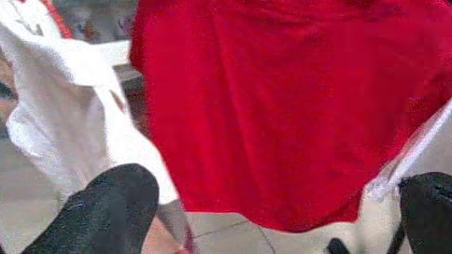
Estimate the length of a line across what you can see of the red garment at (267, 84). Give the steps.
True size ~ 37.8 cm
Opposite edges: (136, 66), (437, 109)
Size in pixels = sqrt((437 - 136)**2 + (109 - 66)**2) = 304 px
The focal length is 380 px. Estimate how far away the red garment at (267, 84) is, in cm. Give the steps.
Distance = focal length * true size / size in pixels = 380 * 37.8 / 304 = 47.2 cm
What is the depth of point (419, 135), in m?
0.422
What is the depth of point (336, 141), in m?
0.458
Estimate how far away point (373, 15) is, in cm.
37.5
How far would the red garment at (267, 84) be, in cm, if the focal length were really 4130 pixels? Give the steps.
Distance = focal length * true size / size in pixels = 4130 * 37.8 / 304 = 513.5 cm
